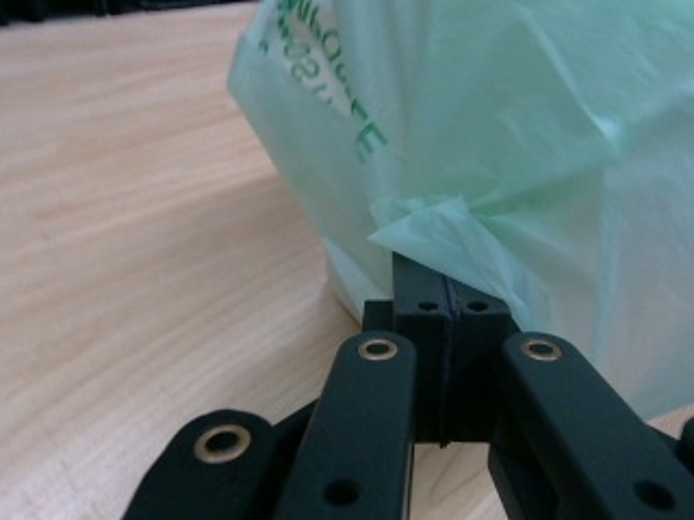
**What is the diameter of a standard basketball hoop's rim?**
18 inches (about 46 cm)

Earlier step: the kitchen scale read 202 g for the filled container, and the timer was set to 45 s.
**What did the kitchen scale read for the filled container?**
The kitchen scale read 202 g.

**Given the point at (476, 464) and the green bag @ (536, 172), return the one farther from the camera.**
the point at (476, 464)

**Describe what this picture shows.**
A black gripper with closed jaws pinches a pale green plastic bag with green lettering on a light wood-grain surface.

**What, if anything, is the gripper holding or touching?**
The gripper is pinching a fold of thin, pale green plastic.

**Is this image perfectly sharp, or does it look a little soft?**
A little soft

